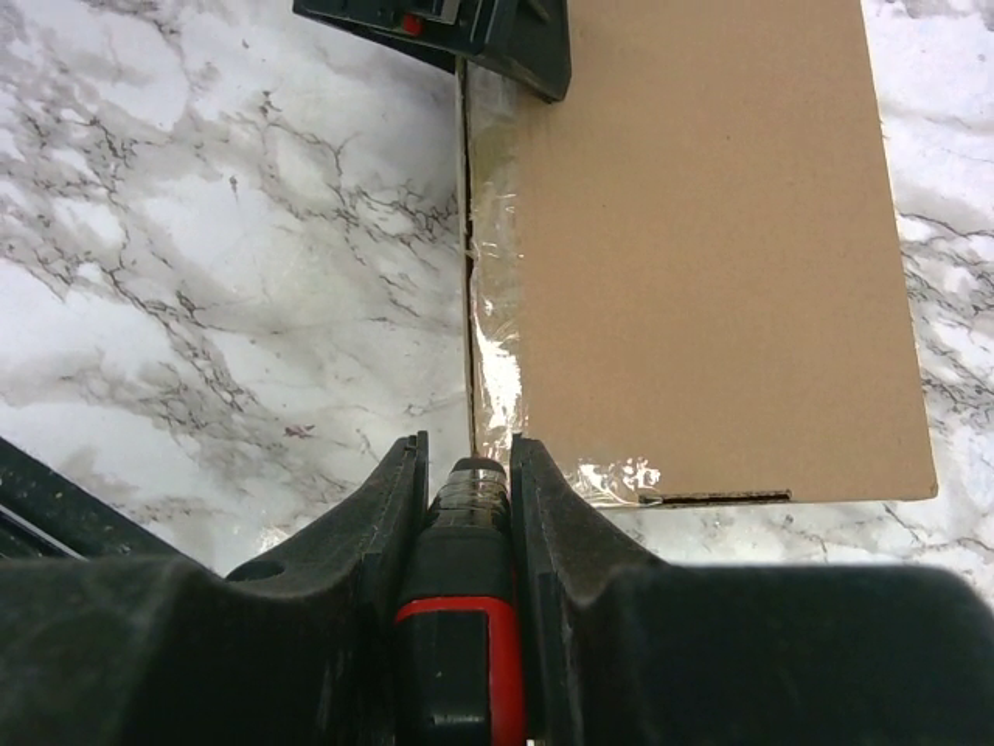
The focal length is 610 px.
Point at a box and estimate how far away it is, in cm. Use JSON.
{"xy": [688, 296], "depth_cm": 24.9}
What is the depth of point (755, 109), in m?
0.265
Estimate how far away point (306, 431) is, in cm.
29.7
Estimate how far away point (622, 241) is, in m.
0.252
